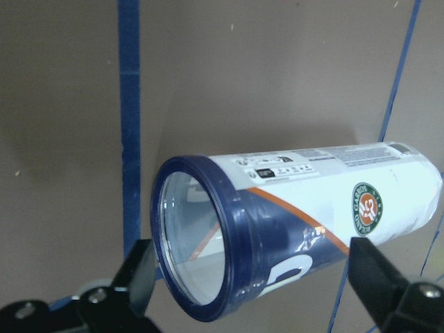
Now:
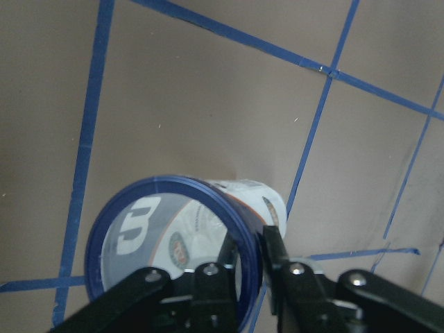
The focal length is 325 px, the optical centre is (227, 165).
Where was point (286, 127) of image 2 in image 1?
[384, 16]
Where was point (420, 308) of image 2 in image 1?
on the gripper
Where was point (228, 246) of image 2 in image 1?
moved
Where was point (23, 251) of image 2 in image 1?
[70, 252]
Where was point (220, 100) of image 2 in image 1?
out of view
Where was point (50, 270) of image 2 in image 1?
[112, 270]
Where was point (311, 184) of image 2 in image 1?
[406, 97]
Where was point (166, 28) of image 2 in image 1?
out of view
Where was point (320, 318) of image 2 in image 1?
on the gripper
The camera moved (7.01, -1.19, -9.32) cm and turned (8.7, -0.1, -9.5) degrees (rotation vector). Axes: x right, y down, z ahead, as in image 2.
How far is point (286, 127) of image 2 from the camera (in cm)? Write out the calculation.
Match in image 1: (384, 16)
Lens distortion: small
Without the rotation = (384, 16) rotated by (-8.7, 0.1, 9.5) degrees = (394, 98)
Disparity in x = 394 - 286 = 108 px
Pixels from centre = 394 - 227 = 167 px
Depth = (focal length * move right - pixels from centre * move ahead) / disparity = (325 * 7.01 - 167 * (-9.32)) / 108 = (2278.25 - (-1556.44)) / 108 = 3834.69 / 108 = 35.5 cm
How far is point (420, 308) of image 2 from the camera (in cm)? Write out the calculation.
Match in image 1: it moves with the camera, so can't triangulate
Estimated depth: about 9.1 cm
